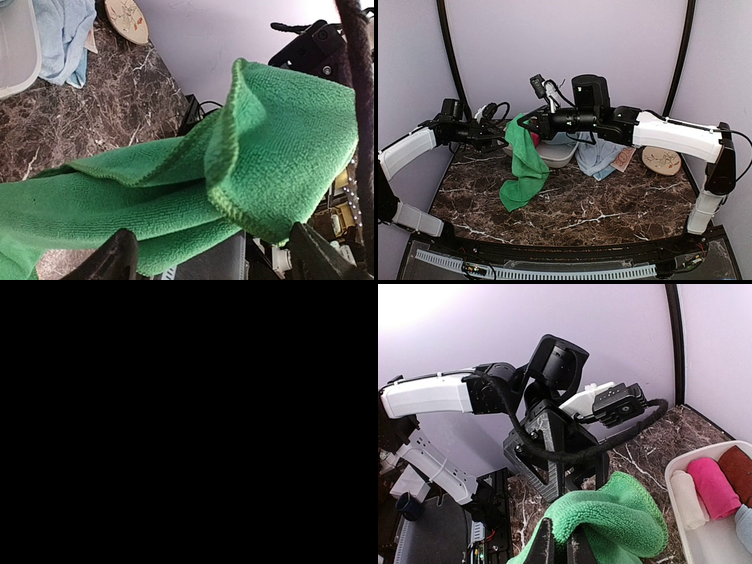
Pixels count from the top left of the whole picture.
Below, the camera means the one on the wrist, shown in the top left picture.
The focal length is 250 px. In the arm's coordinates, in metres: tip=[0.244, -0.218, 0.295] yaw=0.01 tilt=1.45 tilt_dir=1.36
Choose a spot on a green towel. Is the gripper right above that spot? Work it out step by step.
Green towel: pixel (285, 152)
Where the gripper would land: (214, 239)
Error right in the picture ~ -0.011 m (as if seen from straight overhead; perspective puts the point's pixel right of the landing spot)
Error up in the picture ~ 0.024 m
Picture right, in the arm's axes = (cos(yaw), sin(yaw)) = (cos(0.01), sin(0.01)) = (1.000, 0.010)
Picture up, in the arm's axes = (-sin(yaw), cos(yaw)) = (-0.010, 1.000)
Move = error right * picture right + error up * picture up = -0.011 * (1.000, 0.010) + 0.024 * (-0.010, 1.000) = (-0.011, 0.024) m
New position = tip + move = (0.244, -0.218) + (-0.011, 0.024) = (0.233, -0.194) m
Length of the move = sqrt((-0.011)**2 + 0.024**2) = 0.026 m
Lined up (within 0.02 m)? 0.026 >= 0.02, so no
